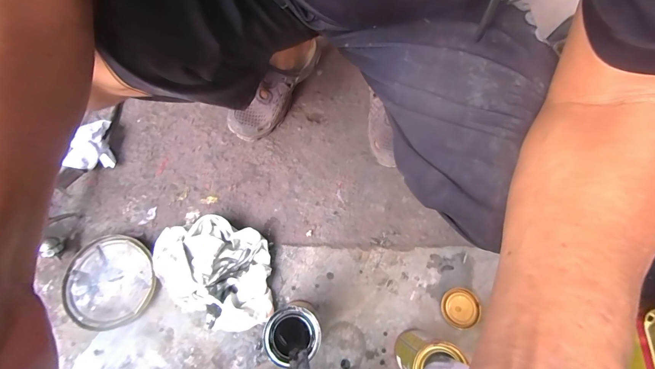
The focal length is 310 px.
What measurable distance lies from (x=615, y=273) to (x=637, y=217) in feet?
0.13

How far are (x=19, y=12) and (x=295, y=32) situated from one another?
0.30m

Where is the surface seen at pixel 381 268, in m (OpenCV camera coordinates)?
(0.096, 0.150, 0.545)

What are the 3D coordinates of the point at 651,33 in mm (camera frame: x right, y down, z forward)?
(181, -85, 171)

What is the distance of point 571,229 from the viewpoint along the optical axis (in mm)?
174

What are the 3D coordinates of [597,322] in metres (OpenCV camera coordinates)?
(0.123, 0.063, 0.139)

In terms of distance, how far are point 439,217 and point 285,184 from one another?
1.003 ft

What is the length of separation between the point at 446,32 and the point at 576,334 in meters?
0.32

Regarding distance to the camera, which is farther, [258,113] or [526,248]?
[258,113]

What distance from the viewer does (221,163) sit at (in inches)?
24.23

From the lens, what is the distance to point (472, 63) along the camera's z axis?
311 mm

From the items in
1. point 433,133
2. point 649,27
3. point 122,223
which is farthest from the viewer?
point 122,223

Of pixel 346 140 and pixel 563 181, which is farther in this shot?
pixel 346 140

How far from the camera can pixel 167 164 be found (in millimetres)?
613

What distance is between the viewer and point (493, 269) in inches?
21.49

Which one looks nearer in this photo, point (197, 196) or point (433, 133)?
point (433, 133)

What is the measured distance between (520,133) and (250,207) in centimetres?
45.5

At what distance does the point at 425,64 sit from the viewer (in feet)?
1.12

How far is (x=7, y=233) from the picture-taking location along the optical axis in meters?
0.16

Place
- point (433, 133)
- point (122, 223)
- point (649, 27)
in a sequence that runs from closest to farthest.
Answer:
1. point (649, 27)
2. point (433, 133)
3. point (122, 223)

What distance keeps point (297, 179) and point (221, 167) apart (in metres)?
0.15

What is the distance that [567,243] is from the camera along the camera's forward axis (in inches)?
6.67

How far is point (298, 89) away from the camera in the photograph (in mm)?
680
